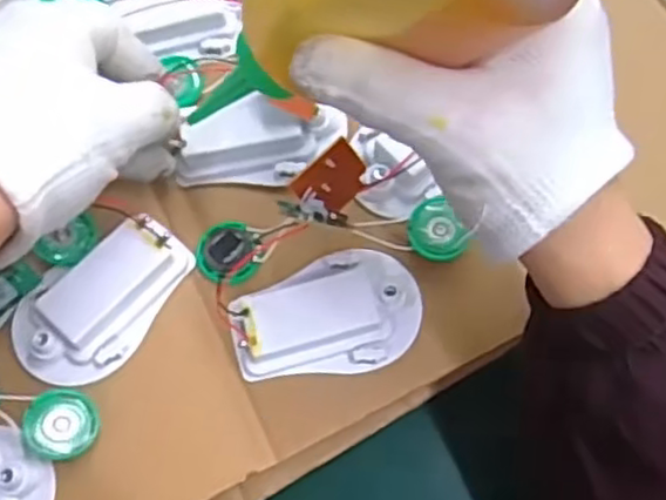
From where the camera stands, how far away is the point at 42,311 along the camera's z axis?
0.33 metres

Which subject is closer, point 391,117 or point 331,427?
point 391,117

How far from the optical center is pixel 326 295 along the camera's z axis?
0.33 meters

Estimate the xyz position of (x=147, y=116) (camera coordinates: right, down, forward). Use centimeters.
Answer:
(-7.0, -5.0, 30.4)

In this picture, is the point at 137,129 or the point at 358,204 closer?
the point at 137,129

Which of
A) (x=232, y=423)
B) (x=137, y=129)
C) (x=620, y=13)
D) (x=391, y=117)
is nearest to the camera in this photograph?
(x=391, y=117)

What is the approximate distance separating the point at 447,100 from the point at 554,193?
0.04 meters

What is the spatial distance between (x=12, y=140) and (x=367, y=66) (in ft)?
0.40

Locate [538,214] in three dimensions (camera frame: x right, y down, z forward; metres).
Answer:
(0.061, -0.011, 0.233)

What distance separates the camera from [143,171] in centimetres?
34.1

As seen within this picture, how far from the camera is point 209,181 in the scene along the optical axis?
0.36 m

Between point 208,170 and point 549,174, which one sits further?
point 208,170

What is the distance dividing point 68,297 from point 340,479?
14.1 centimetres

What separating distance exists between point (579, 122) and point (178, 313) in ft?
0.63

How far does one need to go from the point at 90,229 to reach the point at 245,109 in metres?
0.09

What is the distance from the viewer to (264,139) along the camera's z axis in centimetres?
35.4

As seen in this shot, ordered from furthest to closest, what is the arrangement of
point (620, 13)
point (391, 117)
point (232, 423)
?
point (620, 13) > point (232, 423) > point (391, 117)

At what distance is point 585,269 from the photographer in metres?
0.25

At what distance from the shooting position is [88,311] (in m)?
0.34

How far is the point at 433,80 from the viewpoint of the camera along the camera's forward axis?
22.1 cm

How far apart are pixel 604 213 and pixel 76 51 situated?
193mm

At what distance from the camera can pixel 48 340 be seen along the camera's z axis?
332 millimetres

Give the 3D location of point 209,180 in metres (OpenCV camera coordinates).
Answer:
(-0.056, -0.032, 0.363)
